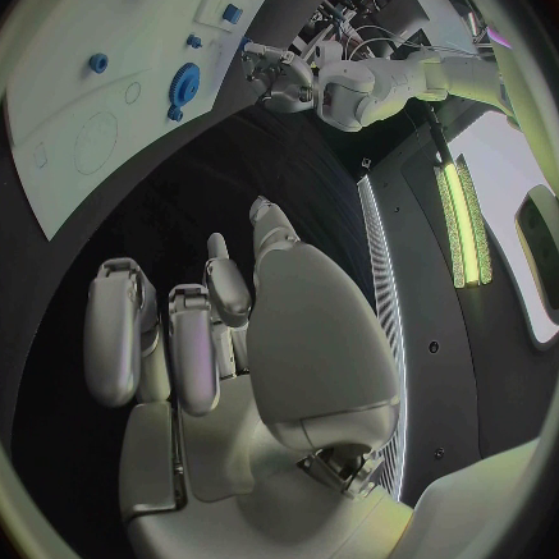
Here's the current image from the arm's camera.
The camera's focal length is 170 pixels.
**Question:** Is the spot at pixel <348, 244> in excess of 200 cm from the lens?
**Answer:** no

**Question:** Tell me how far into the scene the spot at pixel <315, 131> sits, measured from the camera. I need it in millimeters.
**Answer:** ~2113 mm

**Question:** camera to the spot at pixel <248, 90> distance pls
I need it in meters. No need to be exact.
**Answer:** ~0.45 m

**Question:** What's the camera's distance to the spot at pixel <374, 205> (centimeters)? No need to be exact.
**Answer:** ~200 cm

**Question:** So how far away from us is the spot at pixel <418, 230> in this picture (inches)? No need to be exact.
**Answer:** ~53 in

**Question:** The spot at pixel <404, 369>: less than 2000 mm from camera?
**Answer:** yes

